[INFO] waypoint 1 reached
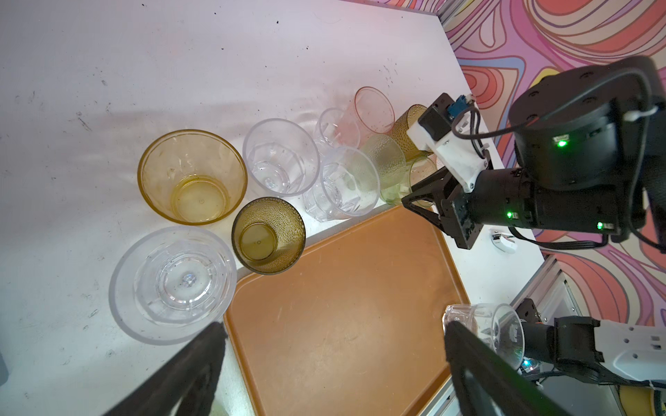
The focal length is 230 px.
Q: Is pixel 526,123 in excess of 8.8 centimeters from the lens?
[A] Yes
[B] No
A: [A]
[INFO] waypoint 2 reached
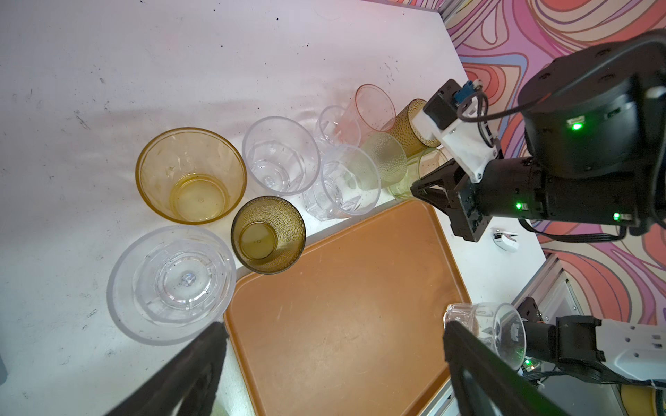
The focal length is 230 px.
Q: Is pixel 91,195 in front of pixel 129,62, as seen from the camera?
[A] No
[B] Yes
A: [B]
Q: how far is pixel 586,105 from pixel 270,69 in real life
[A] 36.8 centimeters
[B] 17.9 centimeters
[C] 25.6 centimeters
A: [A]
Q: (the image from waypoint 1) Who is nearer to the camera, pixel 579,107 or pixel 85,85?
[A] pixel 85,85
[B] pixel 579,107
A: [B]
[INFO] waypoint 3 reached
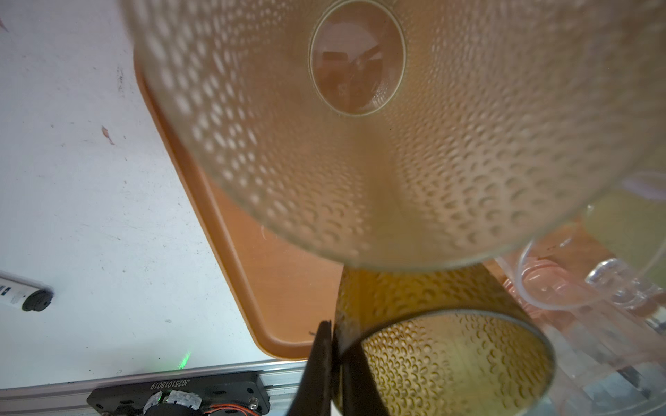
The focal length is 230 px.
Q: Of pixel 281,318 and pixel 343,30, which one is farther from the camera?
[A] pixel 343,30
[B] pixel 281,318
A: [B]
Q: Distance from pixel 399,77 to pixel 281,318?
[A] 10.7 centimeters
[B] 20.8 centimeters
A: [B]
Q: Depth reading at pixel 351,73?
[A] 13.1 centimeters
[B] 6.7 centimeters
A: [A]
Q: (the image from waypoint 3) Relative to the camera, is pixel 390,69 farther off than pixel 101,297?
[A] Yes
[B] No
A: [B]
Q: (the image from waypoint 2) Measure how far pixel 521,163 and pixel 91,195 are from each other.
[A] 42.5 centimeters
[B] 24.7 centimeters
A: [A]
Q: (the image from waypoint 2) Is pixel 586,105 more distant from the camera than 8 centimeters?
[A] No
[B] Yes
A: [B]
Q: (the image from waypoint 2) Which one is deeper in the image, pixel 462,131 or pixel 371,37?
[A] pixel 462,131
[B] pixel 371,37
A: [B]
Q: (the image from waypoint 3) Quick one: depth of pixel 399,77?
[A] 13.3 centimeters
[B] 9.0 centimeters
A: [A]
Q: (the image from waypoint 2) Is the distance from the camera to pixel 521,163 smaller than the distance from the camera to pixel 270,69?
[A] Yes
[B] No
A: [A]
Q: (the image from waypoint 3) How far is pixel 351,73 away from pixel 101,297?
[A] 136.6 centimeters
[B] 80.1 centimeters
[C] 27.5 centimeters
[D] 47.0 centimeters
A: [C]
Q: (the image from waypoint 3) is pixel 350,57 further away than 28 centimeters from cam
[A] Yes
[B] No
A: [B]
